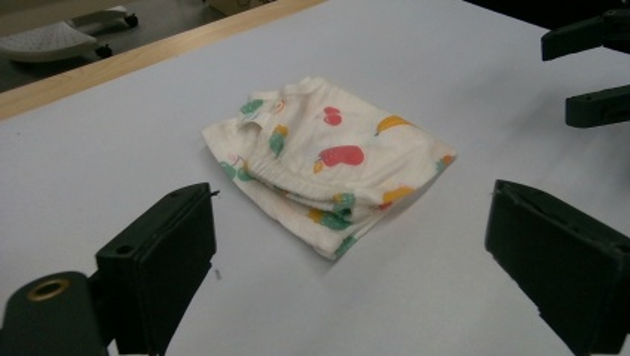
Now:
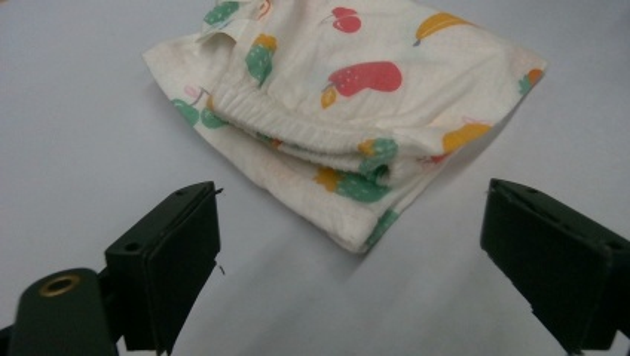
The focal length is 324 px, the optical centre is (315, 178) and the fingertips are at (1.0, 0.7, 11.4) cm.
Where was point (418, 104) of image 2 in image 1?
[372, 174]
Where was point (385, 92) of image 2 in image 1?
[352, 165]
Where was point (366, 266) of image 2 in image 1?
[336, 268]
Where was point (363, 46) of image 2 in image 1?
[342, 134]
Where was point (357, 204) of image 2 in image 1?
[331, 230]
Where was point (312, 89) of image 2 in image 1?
[308, 161]
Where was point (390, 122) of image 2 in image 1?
[353, 184]
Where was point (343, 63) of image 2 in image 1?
[329, 144]
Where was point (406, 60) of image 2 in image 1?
[368, 145]
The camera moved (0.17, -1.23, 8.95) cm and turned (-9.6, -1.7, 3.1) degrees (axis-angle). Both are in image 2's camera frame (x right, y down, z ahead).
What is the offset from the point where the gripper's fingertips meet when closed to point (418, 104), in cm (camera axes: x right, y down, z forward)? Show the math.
In image 1: (372, 174)
Lens distortion: small
Without the rotation = (372, 174) rotated by (9.6, 1.7, -3.1) degrees = (381, 115)
Shift in x = 381 − 418 = -37 px
Pixels from centre = 381 − 315 = 66 px
Depth = (focal length × move right − pixels from centre × move ahead) ÷ shift = (324 × 0.17 − 66 × 8.95) ÷ (-37) = (55.08 − 590.7) ÷ (-37) = -535.62 ÷ (-37) = 14.5 cm
Right of the camera = (x − centre x) × depth ÷ focal length = (418 − 315) × 14.5 ÷ 324 = 4.6 cm
Down from the camera = (y − centre y) × depth ÷ focal length = (104 − 178) × 14.5 ÷ 324 = -3.3 cm
Offset = (right, down, depth) − fingertips = (4.6, -3.3, 14.5) − (1.0, 0.7, 11.4) = (3.6, -4.0, 3.1) cm
Is that point where the fingertips would close? no
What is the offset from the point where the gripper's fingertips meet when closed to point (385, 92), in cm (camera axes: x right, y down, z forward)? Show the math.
In image 1: (352, 165)
Lens distortion: small
Without the rotation = (352, 165) rotated by (9.6, 1.7, -3.1) degrees = (360, 107)
Shift in x = 360 − 385 = -25 px
Pixels from centre = 360 − 315 = 45 px
Depth = (focal length × move right − pixels from centre × move ahead) ÷ shift = (324 × 0.17 − 45 × 8.95) ÷ (-25) = (55.08 − 402.75) ÷ (-25) = -347.67 ÷ (-25) = 13.9 cm
Right of the camera = (x − centre x) × depth ÷ focal length = (385 − 315) × 13.9 ÷ 324 = 3.0 cm
Down from the camera = (y − centre y) × depth ÷ focal length = (92 − 178) × 13.9 ÷ 324 = -3.7 cm
Offset = (right, down, depth) − fingertips = (3.0, -3.7, 13.9) − (1.0, 0.7, 11.4) = (2.0, -4.4, 2.5) cm
Is that point where the fingertips would close? no
